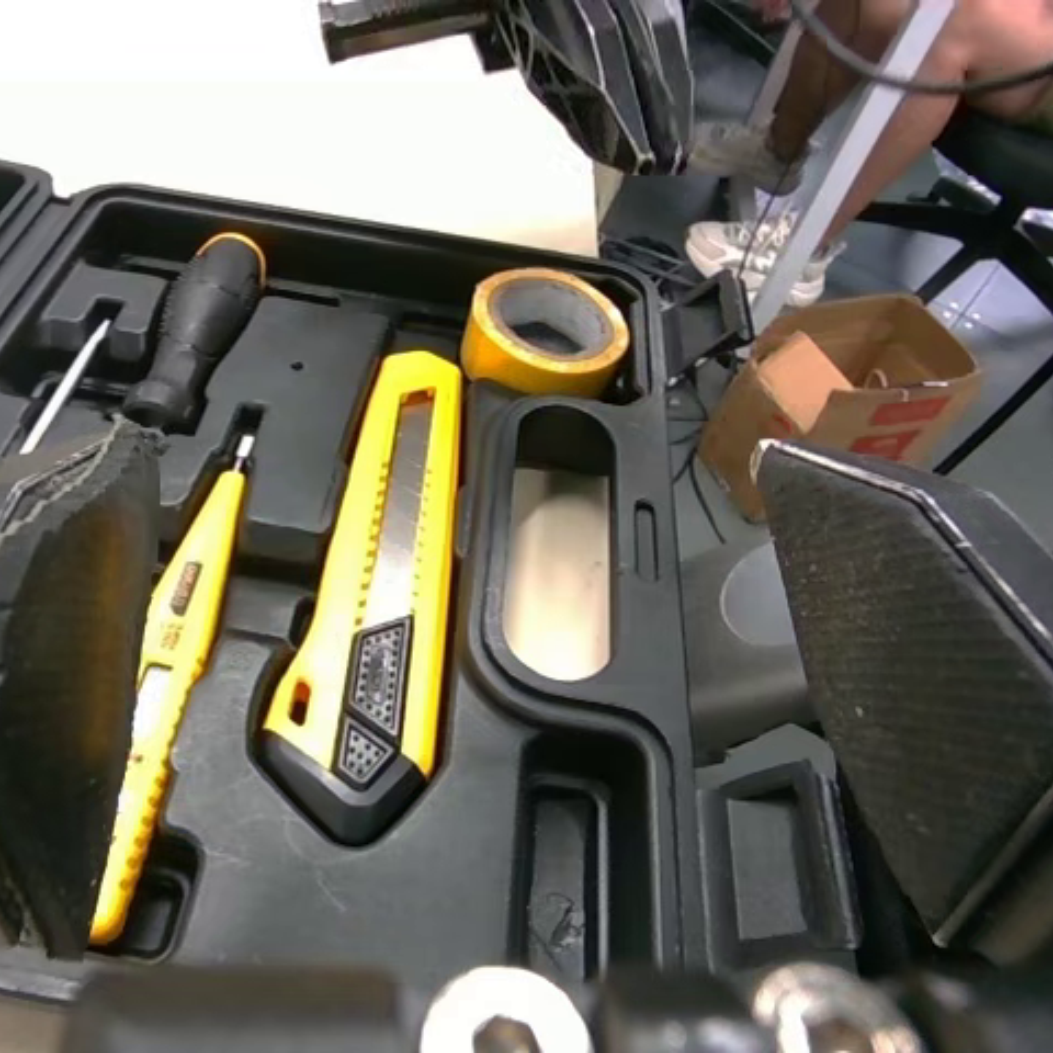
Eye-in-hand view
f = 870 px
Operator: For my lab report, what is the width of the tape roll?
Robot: 4.5 cm
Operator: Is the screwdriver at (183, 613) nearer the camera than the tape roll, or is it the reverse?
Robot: The screwdriver
